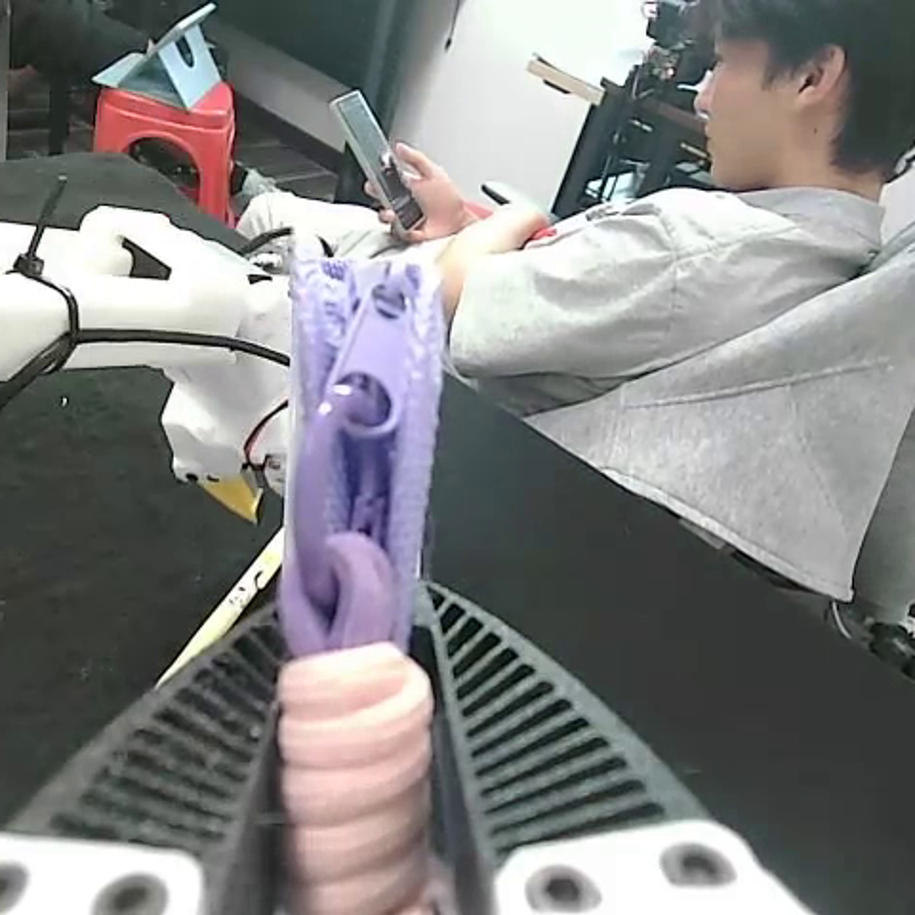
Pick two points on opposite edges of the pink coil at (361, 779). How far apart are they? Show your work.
Real size ≈ 1.8 cm
Opposite edges: (283, 779), (427, 779)
Size in the image = 427 - 283 = 144 px
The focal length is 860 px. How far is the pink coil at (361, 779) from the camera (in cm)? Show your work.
Distance = focal length × real size / size in the image = 860 × 1.8 / 144 = 10.8 cm
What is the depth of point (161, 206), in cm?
73.8
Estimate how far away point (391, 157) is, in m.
0.91
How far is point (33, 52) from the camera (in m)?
1.87
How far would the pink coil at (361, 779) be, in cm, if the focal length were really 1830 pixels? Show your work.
Distance = focal length × real size / size in the image = 1830 × 1.8 / 144 = 22.9 cm
